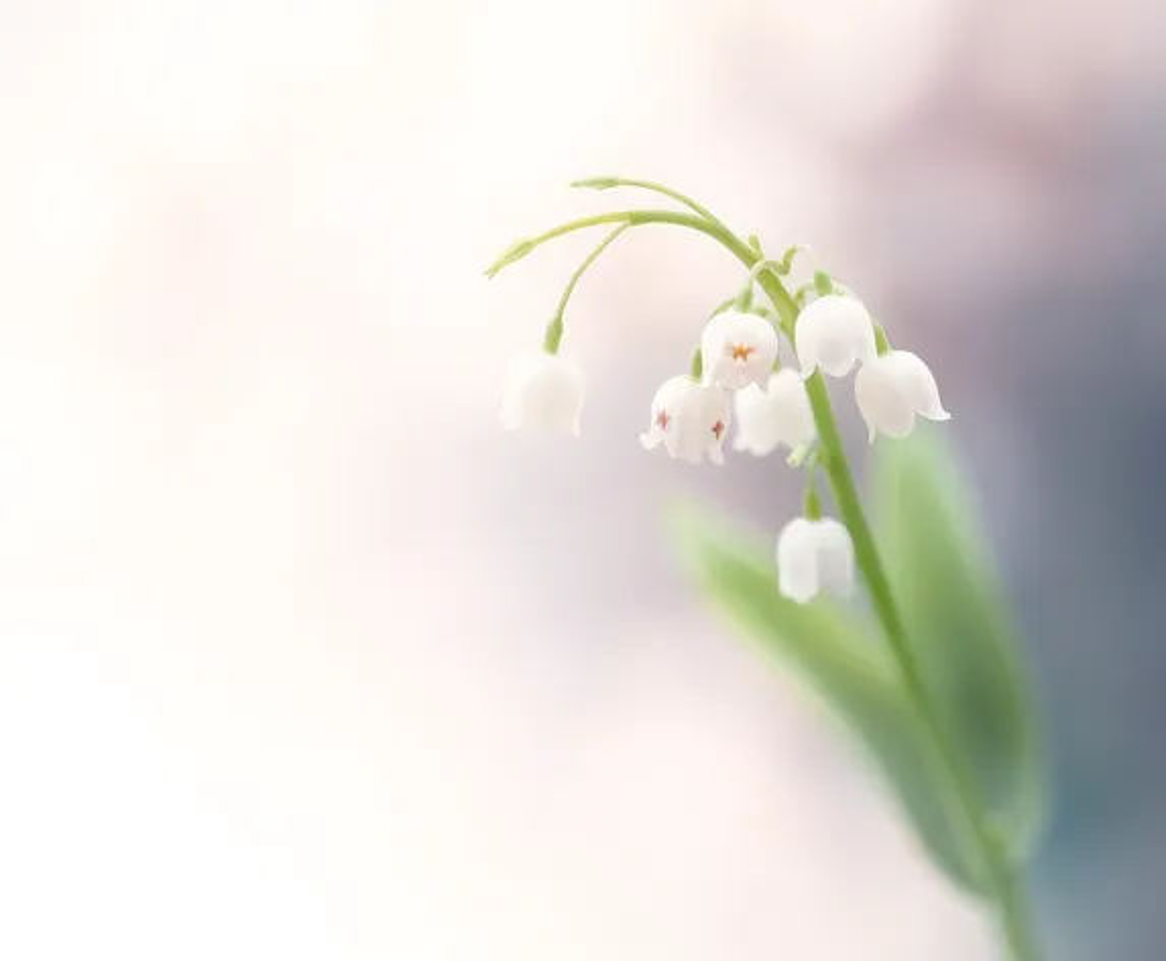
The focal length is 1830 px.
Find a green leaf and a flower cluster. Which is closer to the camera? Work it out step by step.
Green leaf: at (959, 626), depth ≈ 18.5 cm
Flower cluster: at (755, 404), depth ≈ 15.3 cm
Depths: 15.3 < 18.5
Closer to the camera: flower cluster
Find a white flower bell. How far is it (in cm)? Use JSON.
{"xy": [896, 393], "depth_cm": 13.8}
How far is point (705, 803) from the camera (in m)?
0.230
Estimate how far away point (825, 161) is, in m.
0.220
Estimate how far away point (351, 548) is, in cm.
22.7
